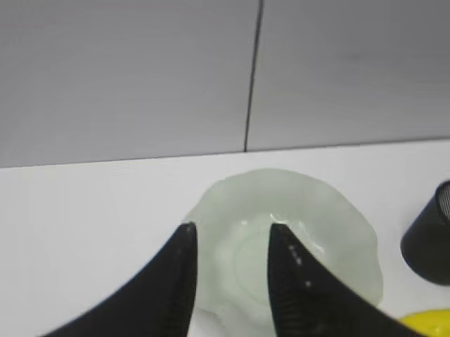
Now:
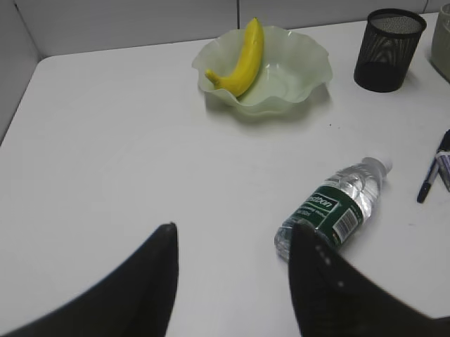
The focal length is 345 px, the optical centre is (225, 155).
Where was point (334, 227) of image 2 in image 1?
out of view
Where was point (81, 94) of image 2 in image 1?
[21, 248]
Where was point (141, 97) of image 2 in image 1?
[104, 261]
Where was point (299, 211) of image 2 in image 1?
out of view
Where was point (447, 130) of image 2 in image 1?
out of view
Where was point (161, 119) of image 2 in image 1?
hidden
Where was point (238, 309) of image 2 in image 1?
out of view
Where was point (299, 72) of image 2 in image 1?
[326, 239]
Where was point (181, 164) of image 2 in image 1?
out of view
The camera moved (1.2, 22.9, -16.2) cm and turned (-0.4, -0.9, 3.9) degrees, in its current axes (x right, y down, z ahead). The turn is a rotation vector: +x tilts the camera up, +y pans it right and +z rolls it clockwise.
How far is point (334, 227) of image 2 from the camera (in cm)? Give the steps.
Match in image 1: out of view, so can't triangulate
Depth by eye ≈ 33.4 cm
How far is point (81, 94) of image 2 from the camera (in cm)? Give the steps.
Match in image 1: (21, 248)
Lens distortion: small
Without the rotation = (21, 248) rotated by (0.4, 0.9, -3.9) degrees = (35, 258)
Parallax in y = 258 - 94 = 164 px
Pixels from centre = 258 - 155 = 103 px
Depth = (focal length * move down - pixels from centre * move ahead) / parallax = (345 * 22.9 - 103 * (-16.2)) / 164 = (7900.5 - (-1668.6)) / 164 = 9569.1 / 164 = 58.3 cm
